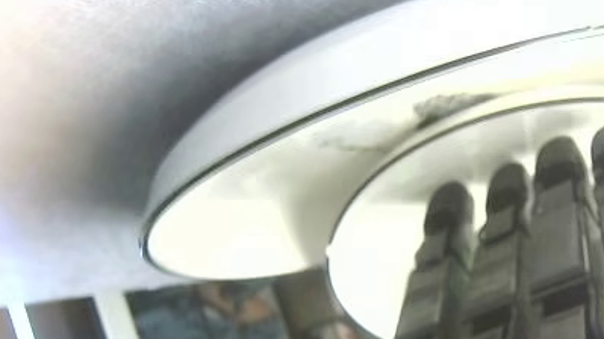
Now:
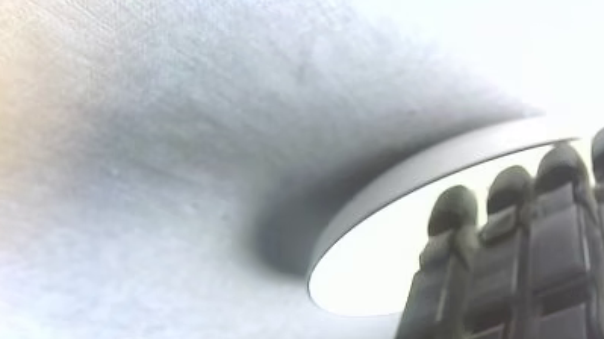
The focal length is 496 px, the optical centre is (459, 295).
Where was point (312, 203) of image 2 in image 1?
[153, 158]
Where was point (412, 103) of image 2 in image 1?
out of view
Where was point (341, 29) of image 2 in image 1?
out of view
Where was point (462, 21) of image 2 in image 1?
out of view
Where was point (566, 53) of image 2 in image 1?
out of view
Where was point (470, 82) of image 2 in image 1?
out of view
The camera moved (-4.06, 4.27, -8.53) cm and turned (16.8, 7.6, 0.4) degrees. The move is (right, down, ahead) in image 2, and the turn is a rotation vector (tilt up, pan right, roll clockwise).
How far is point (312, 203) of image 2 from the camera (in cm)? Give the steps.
Match in image 1: (153, 158)
Lens distortion: small
Corrected for the turn = (153, 158) rotated by (-16.8, -7.6, -0.4) degrees = (67, 304)
Disparity in x = 67 - 312 = -245 px
Pixels from centre = 67 - 459 = -392 px
Depth = (focal length · move right - pixels from centre · move ahead) / disparity = (496 · (-4.06) - (-392) · (-8.53)) / (-245) = (-2013.76 - 3343.76) / (-245) = -5357.52 / (-245) = 21.9 cm
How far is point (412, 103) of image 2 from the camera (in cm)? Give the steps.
Match in image 1: out of view, so can't triangulate
Estimated depth ≈ 18.0 cm
